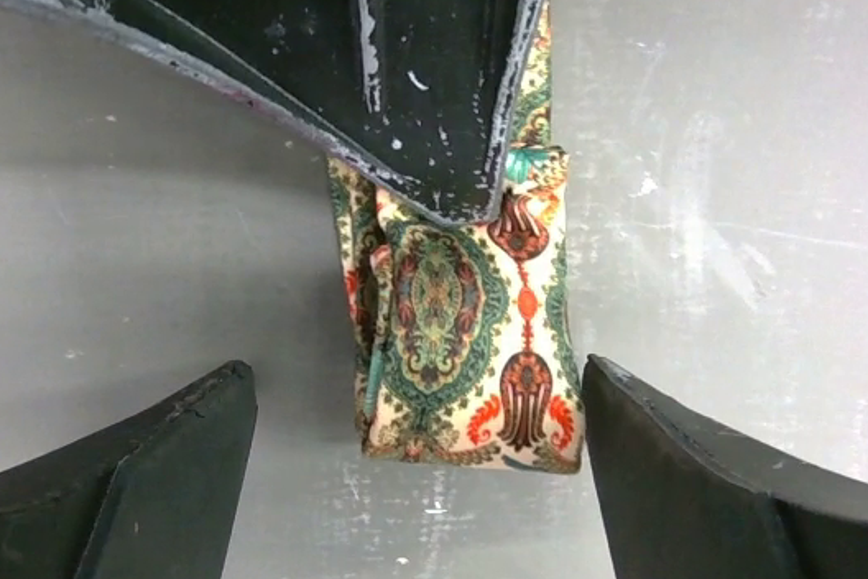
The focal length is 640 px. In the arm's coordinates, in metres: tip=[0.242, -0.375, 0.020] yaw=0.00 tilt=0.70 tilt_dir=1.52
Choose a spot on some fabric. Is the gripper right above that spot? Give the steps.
Fabric: pixel (466, 369)
Spot straight below the gripper: (415, 374)
Offset right in the image ≈ 0.009 m
Offset up in the image ≈ 0.010 m
Image right, in the arm's axes = (cos(yaw), sin(yaw)) = (cos(0.00), sin(0.00)) = (1.000, 0.000)
Image up, in the arm's axes = (-sin(yaw), cos(yaw)) = (0.000, 1.000)
Move = offset right × image right + offset up × image up = 0.009 × (1.000, 0.000) + 0.010 × (0.000, 1.000) = (0.009, 0.010) m
Goal = tip + move = (0.242, -0.375) + (0.009, 0.010) = (0.251, -0.365) m
Length of the move = √(0.009² + 0.010²) = 0.013 m
Lined up (within 0.02 m)? 0.013 < 0.02, so yes
